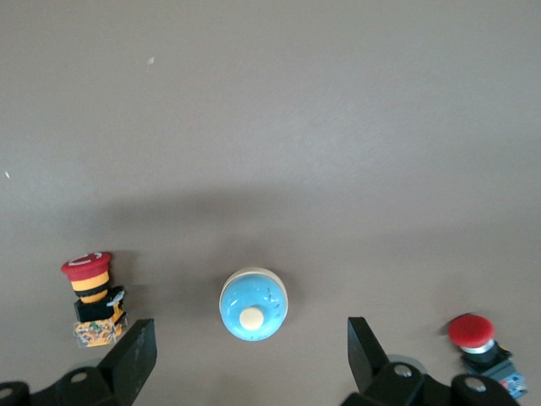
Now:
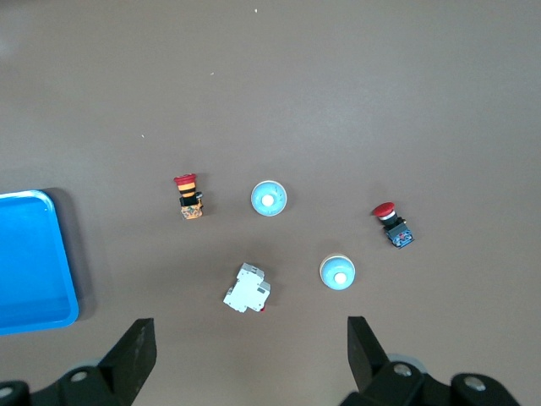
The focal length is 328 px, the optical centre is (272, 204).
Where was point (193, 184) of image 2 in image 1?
[103, 277]
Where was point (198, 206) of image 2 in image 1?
[111, 321]
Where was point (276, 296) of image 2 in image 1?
out of view
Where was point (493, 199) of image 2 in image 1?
out of view
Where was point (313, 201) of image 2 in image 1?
[336, 308]
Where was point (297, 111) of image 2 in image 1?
[314, 140]
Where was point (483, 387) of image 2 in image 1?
on the gripper
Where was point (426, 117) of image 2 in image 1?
out of view
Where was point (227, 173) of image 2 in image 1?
[175, 253]
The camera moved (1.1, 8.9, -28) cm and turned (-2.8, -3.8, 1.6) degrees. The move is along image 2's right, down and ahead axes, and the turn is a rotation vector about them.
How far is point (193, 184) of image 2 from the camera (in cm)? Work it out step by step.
Same point in image 1: (103, 277)
Lens distortion: small
Without the rotation = (103, 277) rotated by (2.8, 3.8, -1.6) degrees = (133, 263)
Disparity in y = 263 − 184 = 79 px
Pixels from centre = 263 − 204 = 59 px
Depth = (focal length × move down − pixels from centre × move ahead) ÷ disparity = (328 × 8.9 − 59 × (-28)) ÷ 79 = (2919.2 − (-1652)) ÷ 79 = 4571.2 ÷ 79 = 57.9 cm
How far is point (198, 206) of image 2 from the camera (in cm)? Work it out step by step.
Same point in image 1: (111, 321)
Lens distortion: small
Without the rotation = (111, 321) rotated by (2.8, 3.8, -1.6) degrees = (142, 304)
Disparity in y = 304 − 206 = 98 px
Pixels from centre = 304 − 204 = 100 px
Depth = (focal length × move down − pixels from centre × move ahead) ÷ disparity = (328 × 8.9 − 100 × (-28)) ÷ 98 = (2919.2 − (-2800)) ÷ 98 = 5719.2 ÷ 98 = 58.4 cm
